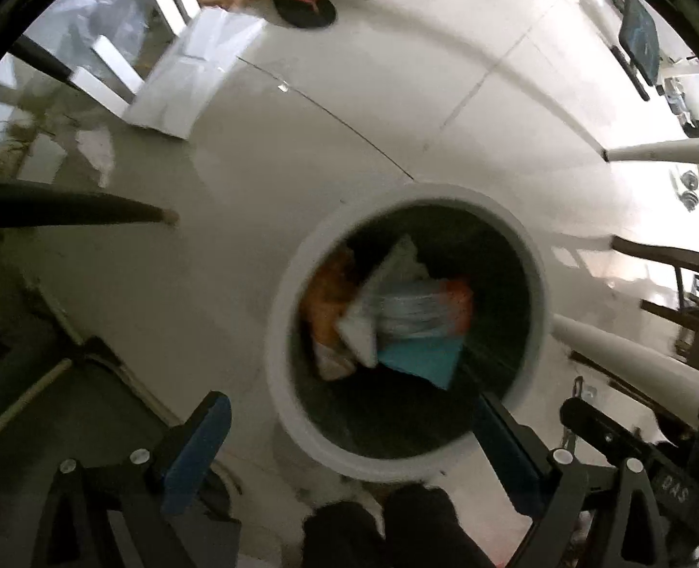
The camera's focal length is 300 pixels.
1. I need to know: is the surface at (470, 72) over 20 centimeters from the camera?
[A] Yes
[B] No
[A]
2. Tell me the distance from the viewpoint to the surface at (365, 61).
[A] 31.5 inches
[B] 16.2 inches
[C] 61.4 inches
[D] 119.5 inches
[B]
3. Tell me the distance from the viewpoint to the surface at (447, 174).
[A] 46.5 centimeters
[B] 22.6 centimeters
[A]
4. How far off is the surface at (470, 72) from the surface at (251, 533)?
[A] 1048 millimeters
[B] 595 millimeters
[A]
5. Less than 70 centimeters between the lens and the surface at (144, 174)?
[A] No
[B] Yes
[B]
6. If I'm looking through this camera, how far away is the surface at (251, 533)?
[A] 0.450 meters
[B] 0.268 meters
[A]
